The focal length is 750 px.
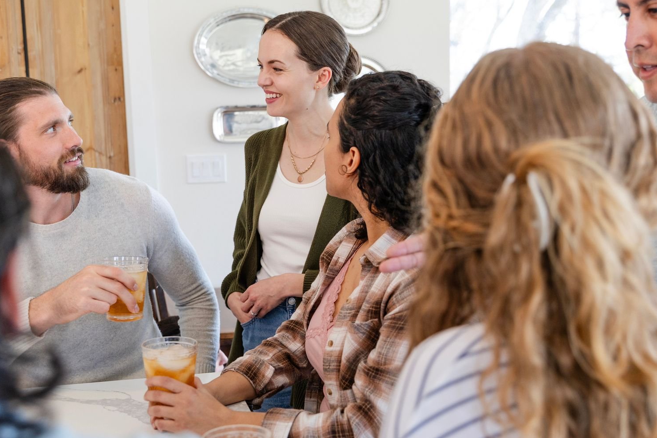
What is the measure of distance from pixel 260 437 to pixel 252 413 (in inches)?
16.1

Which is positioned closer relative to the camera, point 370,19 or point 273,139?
point 273,139

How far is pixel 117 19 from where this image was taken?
11.1 ft

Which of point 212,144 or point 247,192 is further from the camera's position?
point 212,144

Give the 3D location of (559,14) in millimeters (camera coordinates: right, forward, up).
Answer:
(1218, 4138, 1080)

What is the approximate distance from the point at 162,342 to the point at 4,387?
946 mm

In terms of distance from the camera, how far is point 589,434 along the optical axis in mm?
697

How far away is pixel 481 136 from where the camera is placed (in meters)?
0.77

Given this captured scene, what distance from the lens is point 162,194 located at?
3448 millimetres

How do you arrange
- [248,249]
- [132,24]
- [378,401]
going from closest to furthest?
[378,401] < [248,249] < [132,24]

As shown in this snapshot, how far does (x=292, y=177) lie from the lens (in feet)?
7.67

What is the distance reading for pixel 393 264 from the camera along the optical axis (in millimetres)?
1168

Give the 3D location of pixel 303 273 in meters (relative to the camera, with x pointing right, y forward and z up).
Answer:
(-0.07, 2.14, -0.15)

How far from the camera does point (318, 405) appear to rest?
163cm

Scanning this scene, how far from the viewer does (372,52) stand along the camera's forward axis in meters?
3.55

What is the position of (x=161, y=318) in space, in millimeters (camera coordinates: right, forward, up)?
(-627, 2773, -372)

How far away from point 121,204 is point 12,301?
4.91ft

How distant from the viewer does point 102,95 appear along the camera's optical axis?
11.1ft

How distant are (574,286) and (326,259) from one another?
1076 mm

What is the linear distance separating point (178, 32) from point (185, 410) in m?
2.32

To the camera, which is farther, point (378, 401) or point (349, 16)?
point (349, 16)

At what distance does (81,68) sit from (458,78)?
196 cm

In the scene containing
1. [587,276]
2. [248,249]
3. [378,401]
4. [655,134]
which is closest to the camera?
[587,276]
